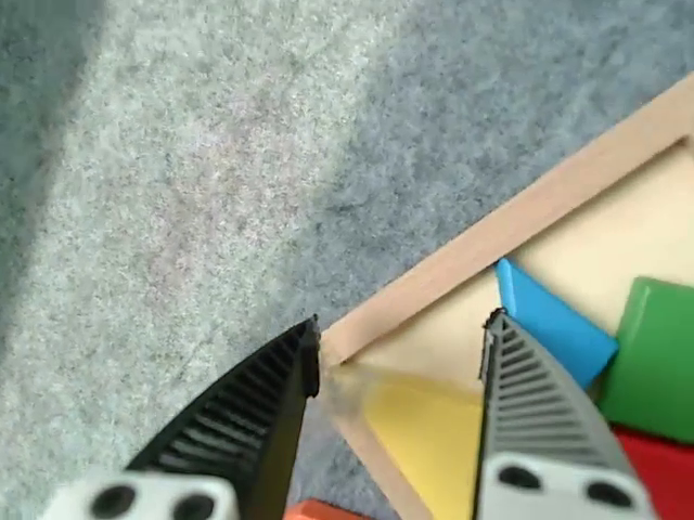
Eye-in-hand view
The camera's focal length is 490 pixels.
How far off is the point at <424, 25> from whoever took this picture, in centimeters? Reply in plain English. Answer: Looking through the camera, the point at <424, 25> is about 12.3 centimeters away.
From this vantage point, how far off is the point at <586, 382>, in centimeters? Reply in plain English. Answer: The point at <586, 382> has a depth from the camera of 11.6 centimeters.
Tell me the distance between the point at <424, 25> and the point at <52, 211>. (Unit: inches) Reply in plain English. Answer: Measured point to point, the point at <424, 25> and the point at <52, 211> are 5.3 inches apart.
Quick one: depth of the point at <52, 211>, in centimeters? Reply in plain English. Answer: The estimated depth of the point at <52, 211> from the camera is 16.9 centimeters.
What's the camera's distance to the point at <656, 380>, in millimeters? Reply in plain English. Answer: The point at <656, 380> is at a depth of 113 millimeters.
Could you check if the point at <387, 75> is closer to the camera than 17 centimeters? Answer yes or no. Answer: yes
